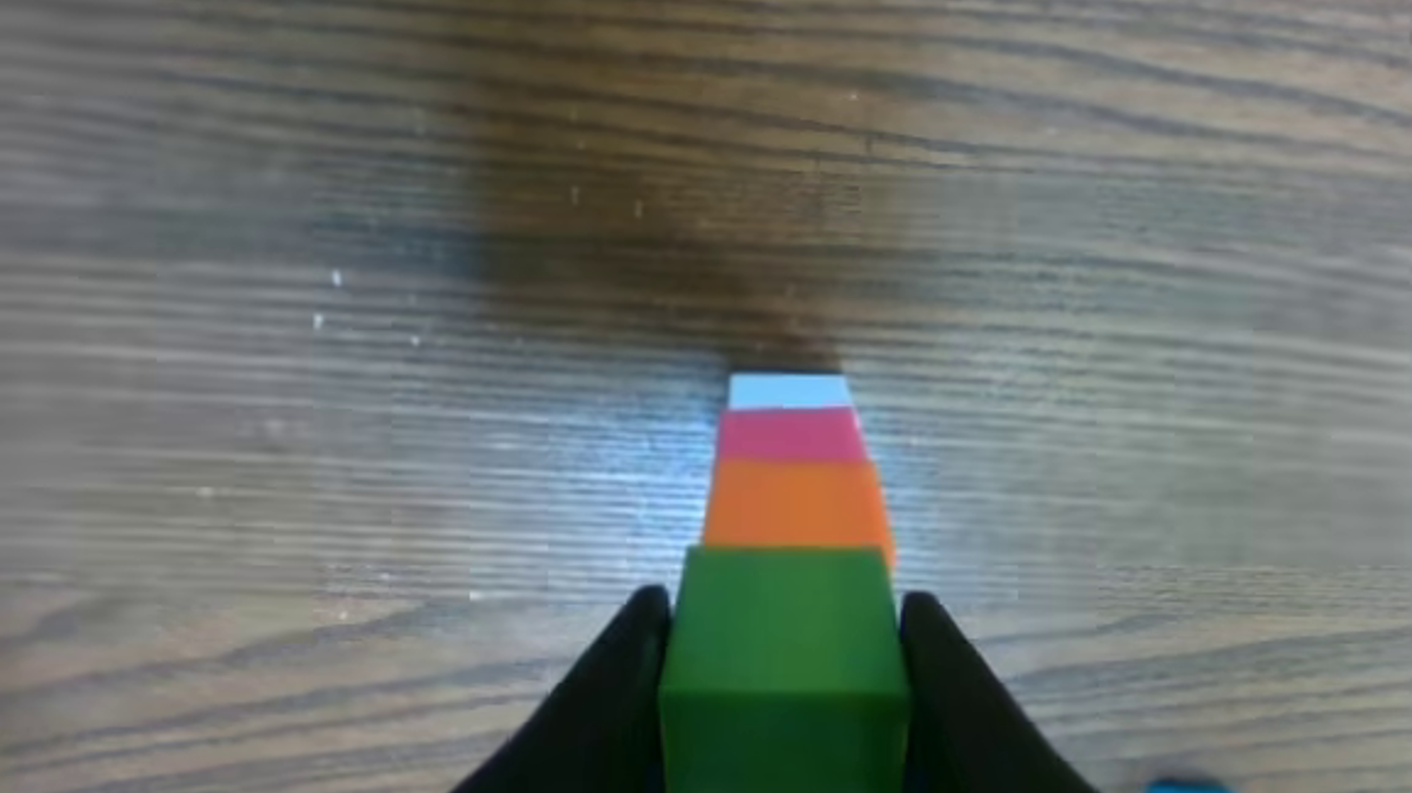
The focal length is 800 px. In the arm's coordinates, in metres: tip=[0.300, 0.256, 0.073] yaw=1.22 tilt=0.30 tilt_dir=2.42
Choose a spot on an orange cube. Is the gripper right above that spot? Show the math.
Orange cube: pixel (801, 507)
Going straight down, the gripper lands at: (787, 624)
Error right in the picture ~ 0.003 m
Error up in the picture ~ 0.004 m
Picture right, in the arm's axes = (cos(yaw), sin(yaw)) = (cos(1.22), sin(1.22)) = (0.344, 0.939)
Picture up, in the arm's axes = (-sin(yaw), cos(yaw)) = (-0.939, 0.344)
Move = error right * picture right + error up * picture up = 0.003 * (0.344, 0.939) + 0.004 * (-0.939, 0.344) = (-0.003, 0.004) m
Target = tip + move = (0.300, 0.256) + (-0.003, 0.004) = (0.297, 0.260) m
Distance to move = sqrt((-0.003)**2 + 0.004**2) = 0.005 m
Lined up (within 0.02 m)? 0.005 < 0.02, so yes
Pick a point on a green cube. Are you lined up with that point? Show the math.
Green cube: pixel (784, 652)
Going straight down, the gripper lands at: (787, 624)
Error right in the picture ~ 0.000 m
Error up in the picture ~ 0.004 m
Picture right, in the arm's axes = (cos(yaw), sin(yaw)) = (cos(1.22), sin(1.22)) = (0.344, 0.939)
Picture up, in the arm's axes = (-sin(yaw), cos(yaw)) = (-0.939, 0.344)
Move = error right * picture right + error up * picture up = 0.000 * (0.344, 0.939) + 0.004 * (-0.939, 0.344) = (-0.004, 0.001) m
Target = tip + move = (0.300, 0.256) + (-0.004, 0.001) = (0.296, 0.257) m
Distance to move = sqrt((-0.004)**2 + 0.001**2) = 0.004 m
Lined up (within 0.02 m)? 0.004 < 0.02, so yes
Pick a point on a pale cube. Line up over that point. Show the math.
Pale cube: pixel (789, 392)
Going straight down, the gripper lands at: (787, 624)
Error right in the picture ~ 0.004 m
Error up in the picture ~ 0.005 m
Picture right, in the arm's axes = (cos(yaw), sin(yaw)) = (cos(1.22), sin(1.22)) = (0.344, 0.939)
Picture up, in the arm's axes = (-sin(yaw), cos(yaw)) = (-0.939, 0.344)
Move = error right * picture right + error up * picture up = 0.004 * (0.344, 0.939) + 0.005 * (-0.939, 0.344) = (-0.003, 0.005) m
Target = tip + move = (0.300, 0.256) + (-0.003, 0.005) = (0.297, 0.261) m
Distance to move = sqrt((-0.003)**2 + 0.005**2) = 0.006 m
Lined up already (within 0.02 m)? 0.006 < 0.02, so yes
